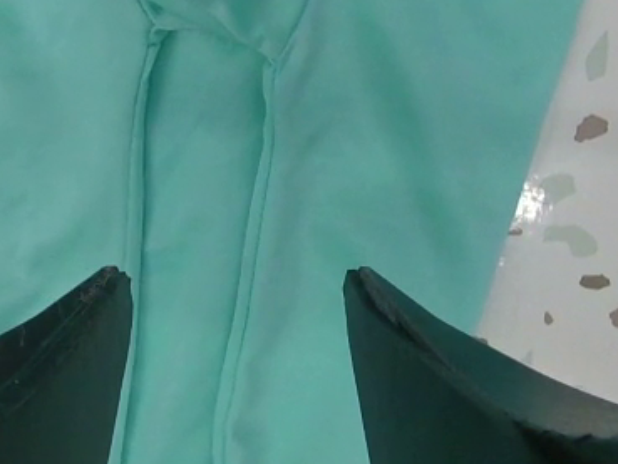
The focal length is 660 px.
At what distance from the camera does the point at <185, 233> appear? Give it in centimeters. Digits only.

24.5

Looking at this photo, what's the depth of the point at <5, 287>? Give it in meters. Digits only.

0.253

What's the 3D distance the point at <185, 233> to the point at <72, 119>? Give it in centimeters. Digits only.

5.8

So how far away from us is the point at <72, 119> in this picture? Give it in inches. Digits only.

9.0

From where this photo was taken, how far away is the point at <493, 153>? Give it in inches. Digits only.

9.0

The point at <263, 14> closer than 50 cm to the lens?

Yep.

